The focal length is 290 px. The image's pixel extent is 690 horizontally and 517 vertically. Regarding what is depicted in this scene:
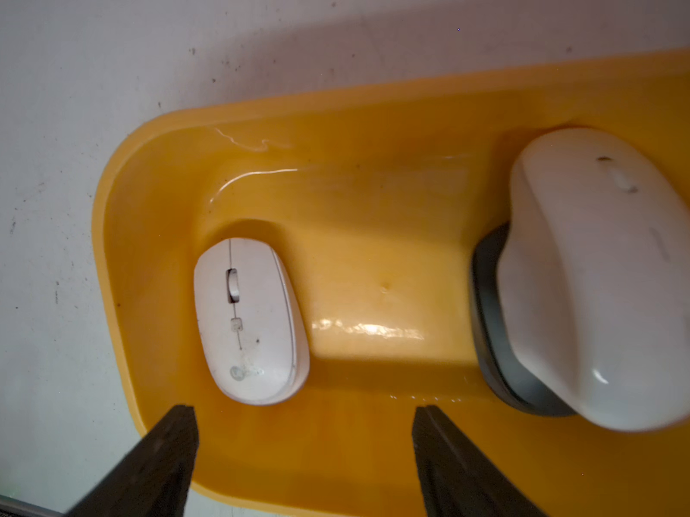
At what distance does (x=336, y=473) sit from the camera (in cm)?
15.0

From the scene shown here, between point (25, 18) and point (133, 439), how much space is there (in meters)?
0.282

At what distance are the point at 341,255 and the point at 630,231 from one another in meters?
0.119

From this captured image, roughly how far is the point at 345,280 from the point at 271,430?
9.3cm

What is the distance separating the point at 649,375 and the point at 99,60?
0.961ft

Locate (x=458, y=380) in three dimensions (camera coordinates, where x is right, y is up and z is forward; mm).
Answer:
(67, -69, 184)

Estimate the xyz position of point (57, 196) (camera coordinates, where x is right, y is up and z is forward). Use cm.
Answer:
(-19.7, 3.9, 17.8)

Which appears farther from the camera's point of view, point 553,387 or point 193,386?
point 193,386

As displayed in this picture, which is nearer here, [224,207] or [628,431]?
[628,431]

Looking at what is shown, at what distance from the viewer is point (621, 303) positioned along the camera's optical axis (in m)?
0.112

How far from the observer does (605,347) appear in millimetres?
113

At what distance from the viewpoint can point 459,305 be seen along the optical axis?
0.573ft

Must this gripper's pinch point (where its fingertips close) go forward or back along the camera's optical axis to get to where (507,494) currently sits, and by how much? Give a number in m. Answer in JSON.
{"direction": "back", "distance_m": 0.036}

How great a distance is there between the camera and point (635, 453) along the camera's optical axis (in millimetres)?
142

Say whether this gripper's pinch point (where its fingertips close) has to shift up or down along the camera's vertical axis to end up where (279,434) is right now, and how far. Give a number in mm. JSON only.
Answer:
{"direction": "down", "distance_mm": 45}

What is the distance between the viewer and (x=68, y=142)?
0.169 meters

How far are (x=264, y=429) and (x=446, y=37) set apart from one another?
0.720ft

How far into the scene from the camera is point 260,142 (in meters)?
0.131

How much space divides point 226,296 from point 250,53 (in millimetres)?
125

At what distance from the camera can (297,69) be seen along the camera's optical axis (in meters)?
0.154

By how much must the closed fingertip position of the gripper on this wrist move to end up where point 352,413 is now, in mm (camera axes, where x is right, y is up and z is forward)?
(13, -38, 83)

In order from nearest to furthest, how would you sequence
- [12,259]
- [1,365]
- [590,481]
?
[590,481] → [12,259] → [1,365]

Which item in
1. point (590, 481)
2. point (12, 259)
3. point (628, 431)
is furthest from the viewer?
point (12, 259)

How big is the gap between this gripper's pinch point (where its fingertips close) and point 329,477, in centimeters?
7.6

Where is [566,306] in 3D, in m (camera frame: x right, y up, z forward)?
(0.080, -0.017, 0.115)

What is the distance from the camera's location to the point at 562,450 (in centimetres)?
15.2
